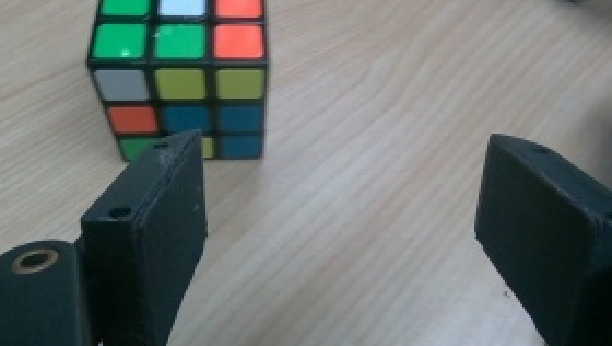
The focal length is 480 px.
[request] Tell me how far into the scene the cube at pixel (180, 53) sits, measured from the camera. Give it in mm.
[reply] 144 mm
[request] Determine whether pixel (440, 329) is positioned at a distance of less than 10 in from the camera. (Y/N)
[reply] Y
